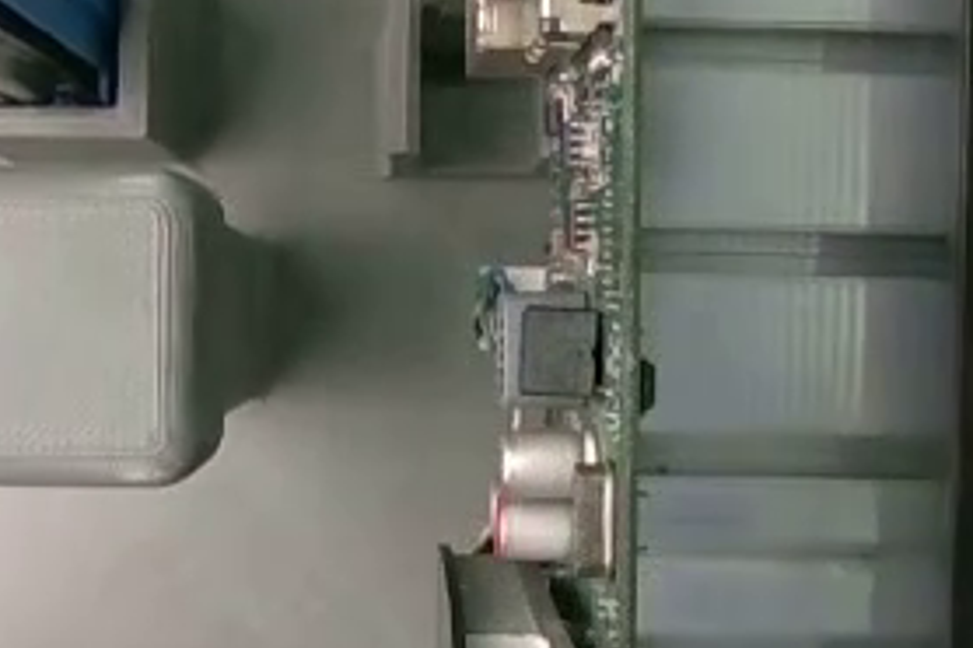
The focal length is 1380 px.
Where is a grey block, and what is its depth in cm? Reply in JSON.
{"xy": [57, 331], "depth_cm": 12.2}
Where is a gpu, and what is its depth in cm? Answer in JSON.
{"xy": [568, 488], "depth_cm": 14.5}
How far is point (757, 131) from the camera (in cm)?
26.8
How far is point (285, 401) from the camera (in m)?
0.264
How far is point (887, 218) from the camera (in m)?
0.268
